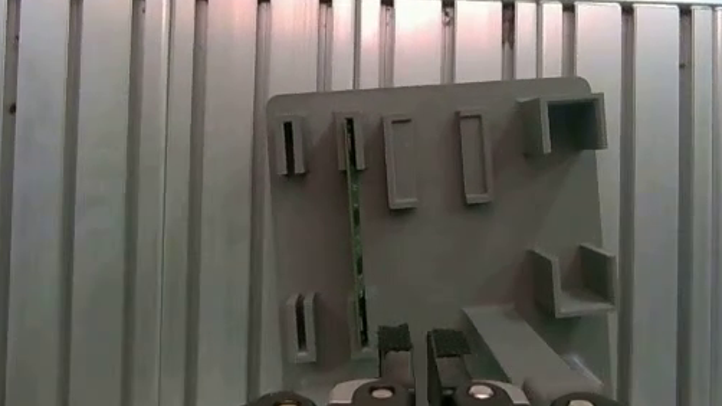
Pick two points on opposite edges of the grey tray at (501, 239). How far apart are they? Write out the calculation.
Real span: about 20.5 cm
Edge pixels: (277, 253), (600, 234)
Apparent span = sqrt((600 - 277)^2 + (253 - 234)^2) = 324 px
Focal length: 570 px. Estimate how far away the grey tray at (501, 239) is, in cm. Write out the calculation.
Distance from the camera = focal length * real span / apparent span = 570 * 20.5 / 324 = 36.1 cm
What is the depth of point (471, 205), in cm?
36.0
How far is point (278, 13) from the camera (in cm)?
36.8
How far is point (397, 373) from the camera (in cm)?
12.9
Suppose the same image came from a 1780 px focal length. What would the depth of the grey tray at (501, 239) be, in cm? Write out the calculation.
Distance from the camera = focal length * real span / apparent span = 1780 * 20.5 / 324 = 112.6 cm
